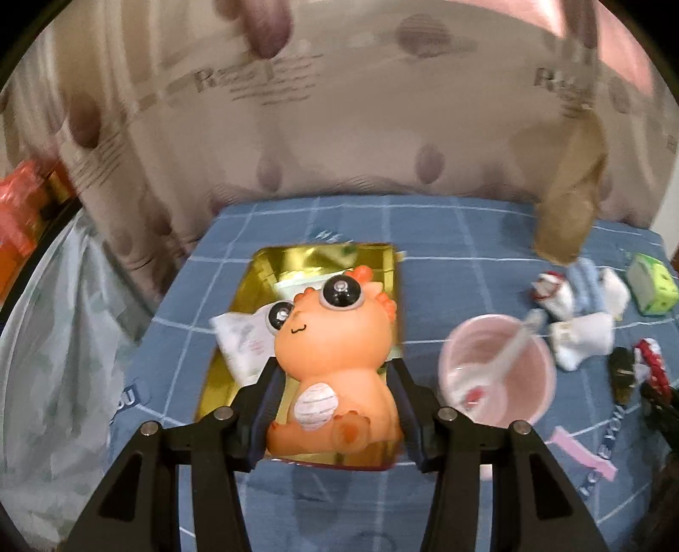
How far does the pink cup at pixel <497, 374> lie from the point of view of this shot? Round it. Tell me briefly.
=> Roughly 0.19m from the viewpoint.
Estimate depth: the surface at <530, 190>. Round it. Answer in a sentence.
=> It's roughly 0.38m from the lens.
How do the open gold-lined box at pixel <297, 272> and the orange dragon squeeze toy at pixel <340, 353> compare, which is closer to the camera? Answer in a sentence.
=> The orange dragon squeeze toy is nearer the lens.
ok so the surface at <253, 92> and the surface at <423, 443>, which one is further away from the camera in this shot
Answer in a sentence.
=> That's the surface at <253, 92>.
